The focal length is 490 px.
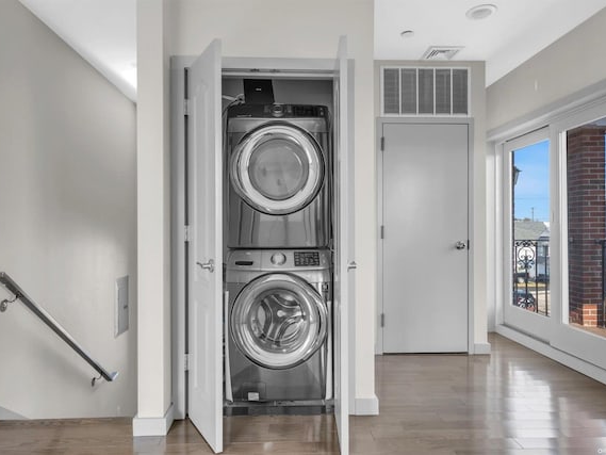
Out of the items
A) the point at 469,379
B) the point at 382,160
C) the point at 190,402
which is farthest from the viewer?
the point at 382,160

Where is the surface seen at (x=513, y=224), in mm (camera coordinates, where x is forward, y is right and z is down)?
(5000, 2117, -32)

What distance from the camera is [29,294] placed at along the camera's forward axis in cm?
336

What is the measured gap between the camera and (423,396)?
3.23m

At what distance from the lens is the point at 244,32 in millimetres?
2913

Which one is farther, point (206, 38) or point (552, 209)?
point (552, 209)

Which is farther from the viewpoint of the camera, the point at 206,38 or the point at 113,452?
the point at 206,38

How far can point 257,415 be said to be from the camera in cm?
294

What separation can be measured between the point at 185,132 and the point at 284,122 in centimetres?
60

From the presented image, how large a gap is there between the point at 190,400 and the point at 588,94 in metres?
3.41

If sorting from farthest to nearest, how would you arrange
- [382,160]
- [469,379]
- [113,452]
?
[382,160], [469,379], [113,452]

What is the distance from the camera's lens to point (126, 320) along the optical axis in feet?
17.8

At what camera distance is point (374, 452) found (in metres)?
2.42

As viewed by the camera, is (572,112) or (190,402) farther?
(572,112)

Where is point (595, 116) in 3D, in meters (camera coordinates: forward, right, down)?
(3.67, 2.15, -0.81)

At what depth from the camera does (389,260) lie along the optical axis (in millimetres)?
4380

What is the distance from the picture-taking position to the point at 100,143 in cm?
470

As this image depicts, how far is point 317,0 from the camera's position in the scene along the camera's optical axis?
2928mm

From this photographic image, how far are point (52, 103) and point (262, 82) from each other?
1.62 meters

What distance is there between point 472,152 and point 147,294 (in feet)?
10.1

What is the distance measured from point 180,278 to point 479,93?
3120 millimetres

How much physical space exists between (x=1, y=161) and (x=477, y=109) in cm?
372

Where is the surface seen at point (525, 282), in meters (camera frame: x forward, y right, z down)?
(4.84, 2.16, 0.54)
